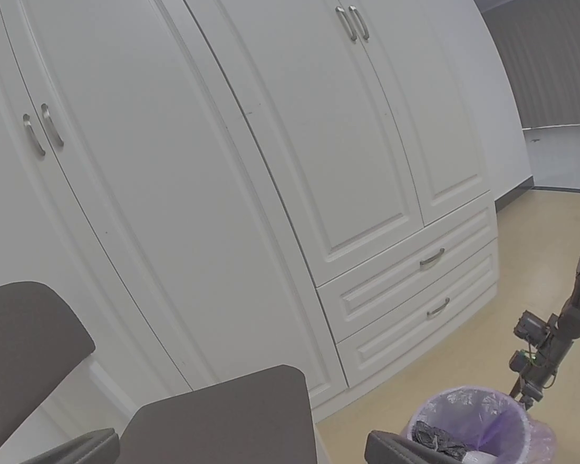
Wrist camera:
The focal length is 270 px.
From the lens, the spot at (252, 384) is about 413 mm away.
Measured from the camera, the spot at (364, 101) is 712 mm away.
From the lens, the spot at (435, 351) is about 887 mm away.
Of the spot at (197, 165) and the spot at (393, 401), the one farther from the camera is the spot at (393, 401).
